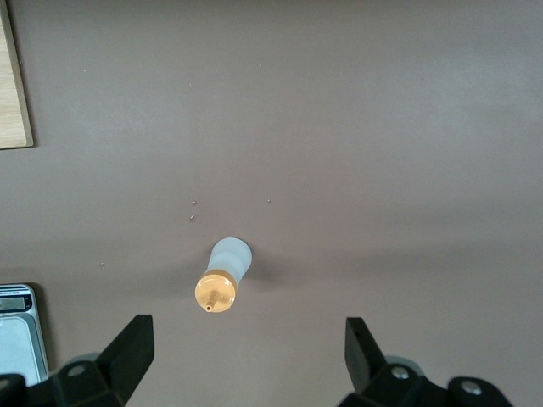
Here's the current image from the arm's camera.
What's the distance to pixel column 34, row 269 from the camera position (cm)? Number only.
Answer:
59.5
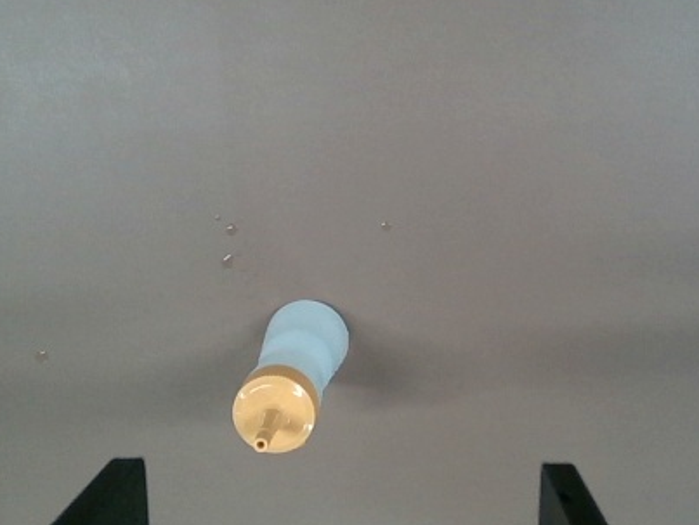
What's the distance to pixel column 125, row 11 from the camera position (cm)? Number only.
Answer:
54.6
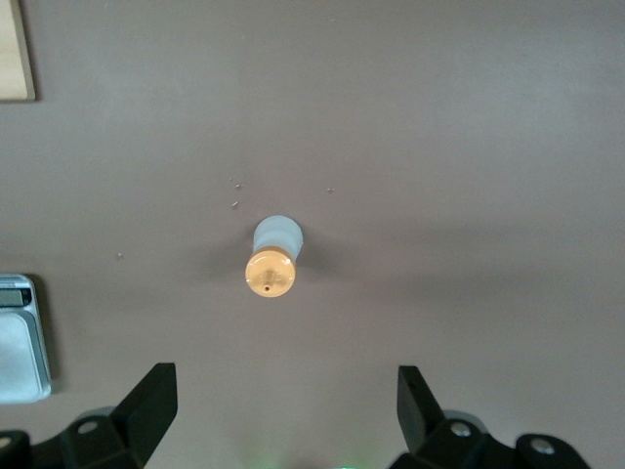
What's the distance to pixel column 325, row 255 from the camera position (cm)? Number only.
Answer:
56.7
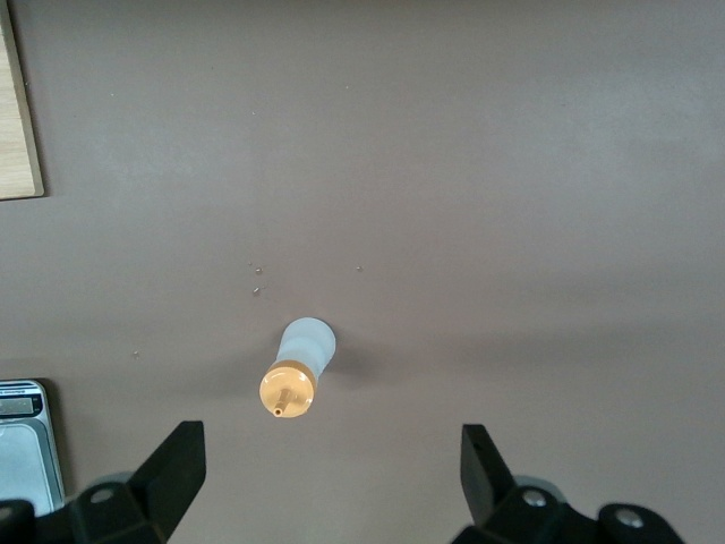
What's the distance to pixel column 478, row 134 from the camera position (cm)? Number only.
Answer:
53.5
